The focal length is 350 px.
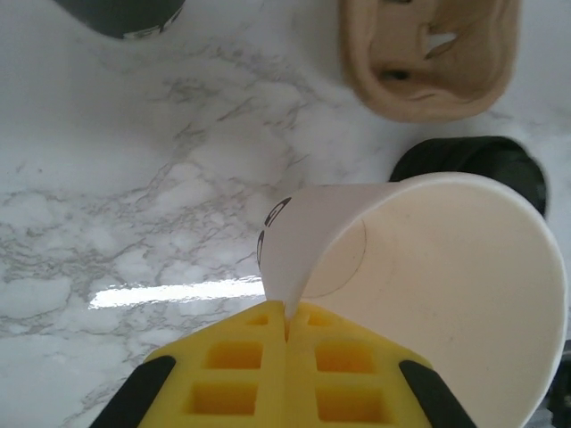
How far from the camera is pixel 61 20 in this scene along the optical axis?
18.1 centimetres

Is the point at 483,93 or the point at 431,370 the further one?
the point at 483,93

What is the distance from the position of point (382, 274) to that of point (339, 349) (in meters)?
0.102

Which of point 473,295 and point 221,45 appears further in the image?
point 221,45

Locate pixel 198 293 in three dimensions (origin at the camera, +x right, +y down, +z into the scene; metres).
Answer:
(-0.056, 0.053, 0.227)

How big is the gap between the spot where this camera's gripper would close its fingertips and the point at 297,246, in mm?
21

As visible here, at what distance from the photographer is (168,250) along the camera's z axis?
0.217m

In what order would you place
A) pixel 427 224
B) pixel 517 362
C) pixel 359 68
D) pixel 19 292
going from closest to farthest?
pixel 517 362, pixel 427 224, pixel 359 68, pixel 19 292

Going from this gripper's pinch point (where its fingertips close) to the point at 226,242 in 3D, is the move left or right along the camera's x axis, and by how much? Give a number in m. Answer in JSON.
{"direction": "left", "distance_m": 0.039}

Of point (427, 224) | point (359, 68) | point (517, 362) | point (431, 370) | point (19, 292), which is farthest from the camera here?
point (19, 292)

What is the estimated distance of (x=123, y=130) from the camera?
0.650ft

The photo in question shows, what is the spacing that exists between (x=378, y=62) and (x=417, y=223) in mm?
128

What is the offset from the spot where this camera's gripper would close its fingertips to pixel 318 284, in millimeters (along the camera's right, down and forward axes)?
(17, 9, 91)

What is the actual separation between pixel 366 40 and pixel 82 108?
15.6 cm

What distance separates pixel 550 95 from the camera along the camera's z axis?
0.919 feet

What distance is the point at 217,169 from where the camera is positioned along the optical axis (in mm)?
217

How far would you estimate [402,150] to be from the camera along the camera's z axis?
0.251 metres

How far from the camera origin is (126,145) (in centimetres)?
20.0

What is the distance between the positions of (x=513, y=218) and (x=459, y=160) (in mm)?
122

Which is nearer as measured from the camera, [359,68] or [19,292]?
[359,68]

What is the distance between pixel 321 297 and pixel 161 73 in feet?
0.505

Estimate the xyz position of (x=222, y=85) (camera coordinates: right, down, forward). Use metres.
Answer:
(-0.037, -0.076, 0.209)

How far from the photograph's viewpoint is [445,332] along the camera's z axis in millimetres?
130

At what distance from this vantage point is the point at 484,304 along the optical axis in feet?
0.392

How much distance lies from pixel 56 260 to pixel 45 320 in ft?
0.123

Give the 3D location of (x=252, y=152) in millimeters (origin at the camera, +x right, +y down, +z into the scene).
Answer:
(-20, -38, 221)

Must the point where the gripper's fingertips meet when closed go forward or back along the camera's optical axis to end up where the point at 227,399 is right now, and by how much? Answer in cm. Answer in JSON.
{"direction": "back", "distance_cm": 3.6}
